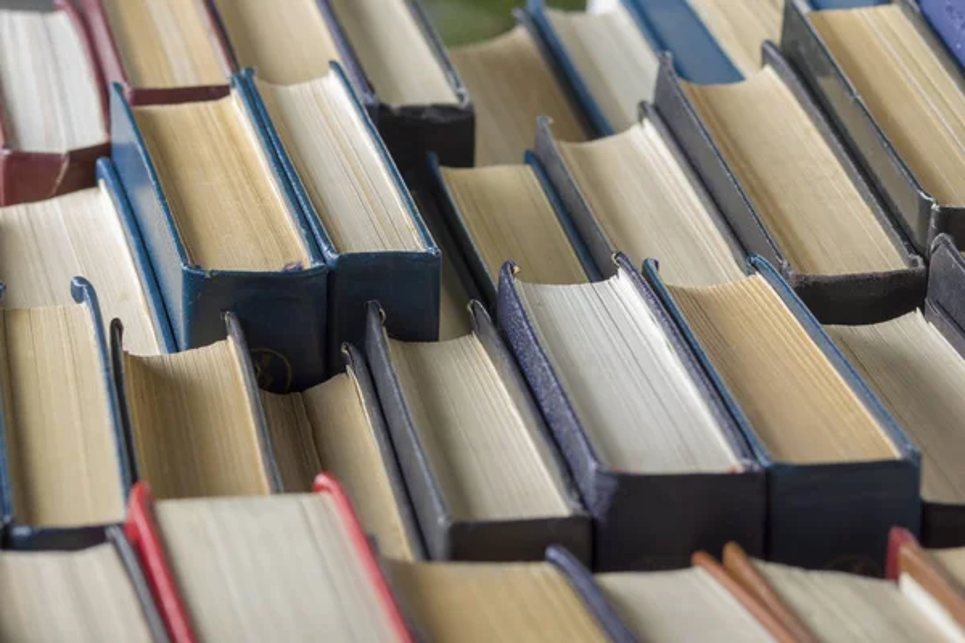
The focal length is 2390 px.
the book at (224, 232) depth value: 74.6 cm
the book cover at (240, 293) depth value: 72.4 cm
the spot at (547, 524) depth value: 65.6 cm
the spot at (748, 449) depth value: 66.5 cm
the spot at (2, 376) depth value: 69.3 cm
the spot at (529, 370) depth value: 70.6 cm
